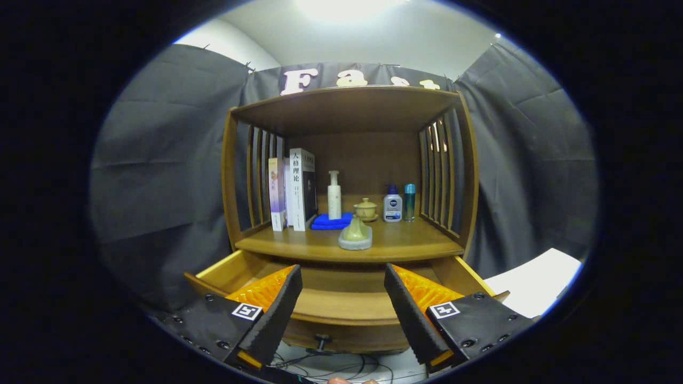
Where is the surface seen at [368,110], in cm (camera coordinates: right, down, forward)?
(6.1, -27.1, 40.8)

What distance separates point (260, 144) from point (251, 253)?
36.5 cm

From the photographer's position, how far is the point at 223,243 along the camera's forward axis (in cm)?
74.8

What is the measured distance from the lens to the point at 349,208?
0.664 m

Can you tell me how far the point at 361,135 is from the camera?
0.634m

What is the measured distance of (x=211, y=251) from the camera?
677 mm

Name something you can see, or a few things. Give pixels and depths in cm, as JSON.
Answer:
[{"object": "small square black-and-white marker", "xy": [247, 311], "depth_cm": 5.9}]

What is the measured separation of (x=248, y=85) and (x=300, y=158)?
87.9 cm

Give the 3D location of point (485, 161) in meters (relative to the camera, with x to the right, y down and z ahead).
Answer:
(0.812, -0.248, 0.747)

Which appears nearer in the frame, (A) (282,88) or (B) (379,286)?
(B) (379,286)

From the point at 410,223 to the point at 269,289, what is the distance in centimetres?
51.5

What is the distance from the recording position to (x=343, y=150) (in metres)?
0.647

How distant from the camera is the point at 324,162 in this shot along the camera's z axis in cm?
65.9

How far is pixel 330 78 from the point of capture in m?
0.764

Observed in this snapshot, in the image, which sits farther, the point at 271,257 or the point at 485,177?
the point at 485,177

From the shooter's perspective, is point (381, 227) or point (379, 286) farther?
point (381, 227)

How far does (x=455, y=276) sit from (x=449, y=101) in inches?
17.52

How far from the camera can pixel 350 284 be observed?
1.275 feet
